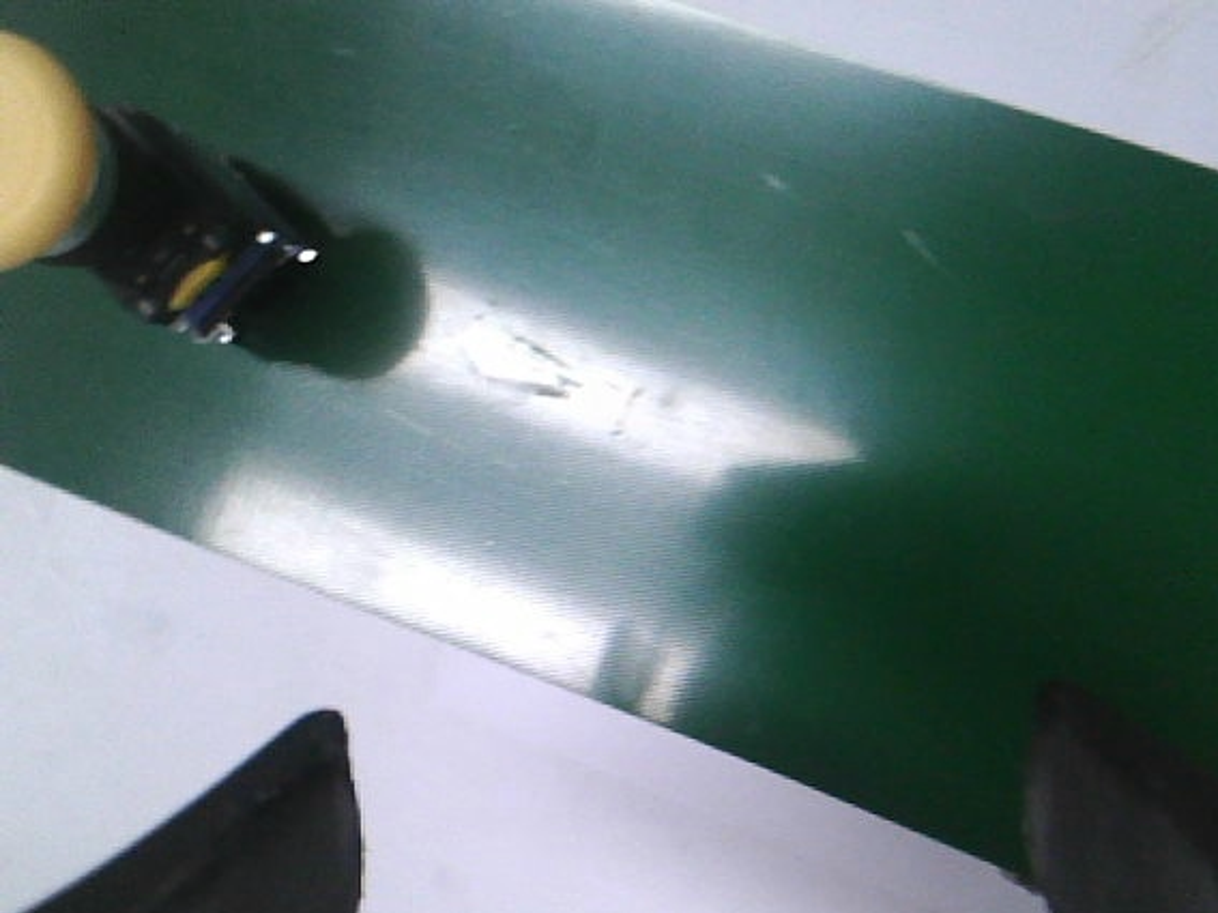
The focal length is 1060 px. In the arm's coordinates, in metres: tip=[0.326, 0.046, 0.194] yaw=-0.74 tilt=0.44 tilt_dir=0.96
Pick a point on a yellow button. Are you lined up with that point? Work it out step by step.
Yellow button: at (50, 155)
Spot straight below the gripper: (735, 677)
Offset right in the picture ≈ -0.099 m
Offset up in the picture ≈ 0.087 m
Picture right, in the arm's axes = (cos(yaw), sin(yaw)) = (cos(-0.74), sin(-0.74)) = (0.738, -0.674)
Picture up, in the arm's axes = (-sin(yaw), cos(yaw)) = (0.674, 0.738)
Move = offset right * picture right + offset up * picture up = -0.099 * (0.738, -0.674) + 0.087 * (0.674, 0.738) = (-0.014, 0.131) m
Goal = tip + move = (0.326, 0.046) + (-0.014, 0.131) = (0.312, 0.177) m
Length of the move = sqrt((-0.014)^2 + 0.131^2) = 0.132 m
Lined up (within 0.02 m)? 0.132 >= 0.02, so no
